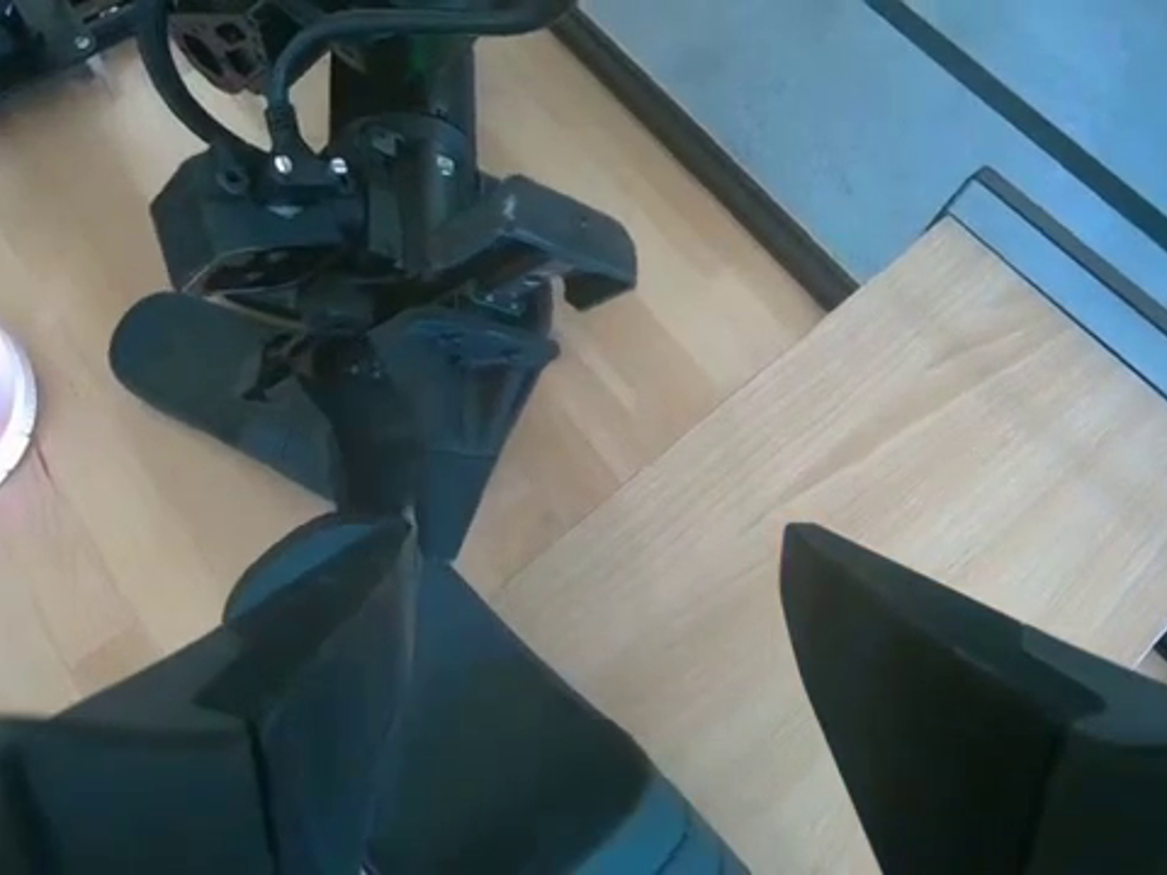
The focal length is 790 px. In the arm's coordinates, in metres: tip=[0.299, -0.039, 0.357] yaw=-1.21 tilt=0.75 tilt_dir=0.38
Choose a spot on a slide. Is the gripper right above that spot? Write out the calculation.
Slide: at (477, 681)
Where the gripper would land: (579, 684)
Gap right in the image: about -0.036 m
Gap up in the image: about 0.001 m
Image right, in the arm's axes = (cos(yaw), sin(yaw)) = (cos(-1.21), sin(-1.21)) = (0.353, -0.936)
Image up, in the arm's axes = (-sin(yaw), cos(yaw)) = (0.936, 0.353)
Move = gap right * image right + gap up * image up = -0.036 * (0.353, -0.936) + 0.001 * (0.936, 0.353) = (-0.012, 0.034) m
New position = tip + move = (0.299, -0.039) + (-0.012, 0.034) = (0.287, -0.005) m
Distance to move = sqrt((-0.012)^2 + 0.034^2) = 0.036 m
Lined up (within 0.02 m)? 0.036 >= 0.02, so no
